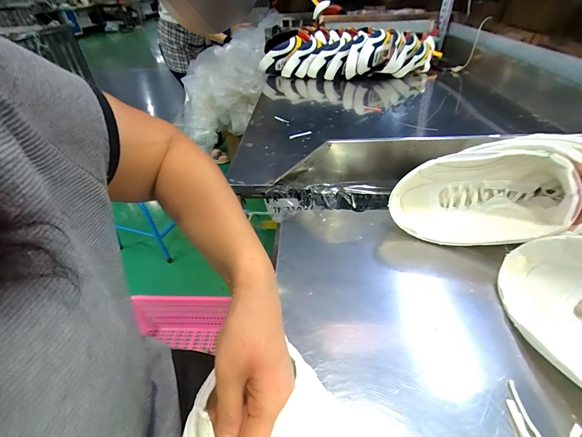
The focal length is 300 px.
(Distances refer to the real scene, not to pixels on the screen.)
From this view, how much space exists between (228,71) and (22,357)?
168.2 cm

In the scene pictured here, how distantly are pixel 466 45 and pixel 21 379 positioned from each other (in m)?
1.749

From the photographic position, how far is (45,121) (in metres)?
0.214

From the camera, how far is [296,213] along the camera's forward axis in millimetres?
548

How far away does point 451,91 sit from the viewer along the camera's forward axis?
1.383m

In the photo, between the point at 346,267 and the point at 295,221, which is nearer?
the point at 346,267

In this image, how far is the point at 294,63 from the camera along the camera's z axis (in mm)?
1200

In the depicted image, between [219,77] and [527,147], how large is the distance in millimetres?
1554

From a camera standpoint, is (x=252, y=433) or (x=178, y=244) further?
(x=178, y=244)

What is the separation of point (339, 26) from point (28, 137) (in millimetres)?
1493

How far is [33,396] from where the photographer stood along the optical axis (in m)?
0.156

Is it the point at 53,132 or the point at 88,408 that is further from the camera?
the point at 53,132

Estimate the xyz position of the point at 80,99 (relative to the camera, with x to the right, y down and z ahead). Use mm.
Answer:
(-170, -96, 240)

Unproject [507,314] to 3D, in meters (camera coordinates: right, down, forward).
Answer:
(0.266, 0.118, 0.364)

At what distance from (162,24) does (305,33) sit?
1049 millimetres

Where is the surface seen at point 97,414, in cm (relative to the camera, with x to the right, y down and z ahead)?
(-11.9, 12.0, 18.3)

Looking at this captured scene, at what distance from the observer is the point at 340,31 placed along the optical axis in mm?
1360

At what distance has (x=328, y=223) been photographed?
1.704 feet

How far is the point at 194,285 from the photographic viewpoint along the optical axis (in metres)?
1.604

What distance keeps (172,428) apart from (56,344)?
0.238 metres

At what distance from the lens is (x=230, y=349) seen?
0.224m

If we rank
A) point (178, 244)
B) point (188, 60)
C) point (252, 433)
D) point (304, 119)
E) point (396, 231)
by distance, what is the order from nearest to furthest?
point (252, 433) < point (396, 231) < point (304, 119) < point (178, 244) < point (188, 60)

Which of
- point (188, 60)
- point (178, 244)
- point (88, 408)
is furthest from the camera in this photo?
point (188, 60)
